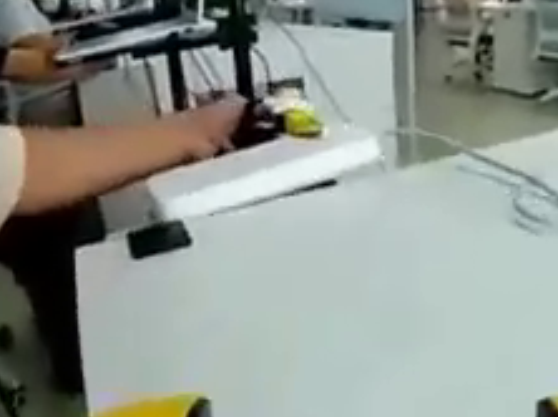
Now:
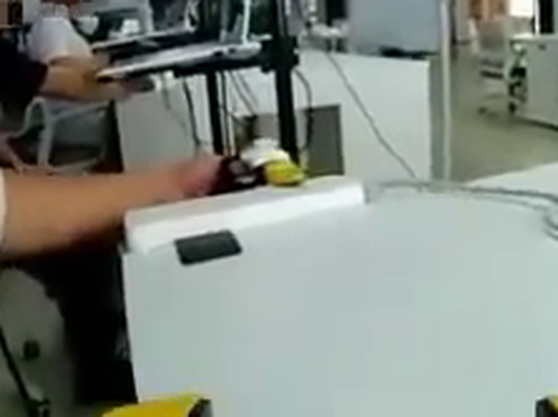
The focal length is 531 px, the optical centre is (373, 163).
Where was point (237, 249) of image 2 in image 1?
[188, 242]
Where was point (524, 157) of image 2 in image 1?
[491, 127]
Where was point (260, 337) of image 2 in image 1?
[207, 337]
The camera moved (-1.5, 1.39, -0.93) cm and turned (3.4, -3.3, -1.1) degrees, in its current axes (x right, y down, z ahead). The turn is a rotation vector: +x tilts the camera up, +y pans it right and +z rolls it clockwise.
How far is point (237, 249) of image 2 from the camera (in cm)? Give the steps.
Same point in image 1: (188, 242)
Lens distortion: too large to triangulate
Estimated depth ~ 40.1 cm
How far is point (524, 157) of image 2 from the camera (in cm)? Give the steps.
Same point in image 1: (491, 127)
Lens distortion: small
Corrected for the turn = (491, 127) rotated by (-3.4, 3.3, 1.1) degrees = (524, 161)
Parallax in y = 161 - 157 = 4 px, too small to triangulate
Estimated depth ~ 346.3 cm
